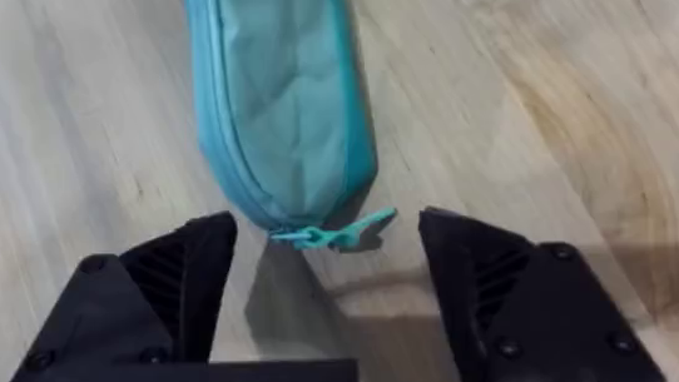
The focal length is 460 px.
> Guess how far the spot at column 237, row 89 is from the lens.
around 0.172 metres
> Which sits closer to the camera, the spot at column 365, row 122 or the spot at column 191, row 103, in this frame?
the spot at column 365, row 122
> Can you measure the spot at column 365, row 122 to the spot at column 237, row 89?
around 0.075 metres
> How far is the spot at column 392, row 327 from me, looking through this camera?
around 0.229 metres
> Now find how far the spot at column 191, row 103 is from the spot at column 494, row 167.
around 0.174 metres
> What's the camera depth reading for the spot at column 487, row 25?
around 0.225 metres
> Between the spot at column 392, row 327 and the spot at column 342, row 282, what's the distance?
around 0.033 metres
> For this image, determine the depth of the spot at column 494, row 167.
around 0.220 metres
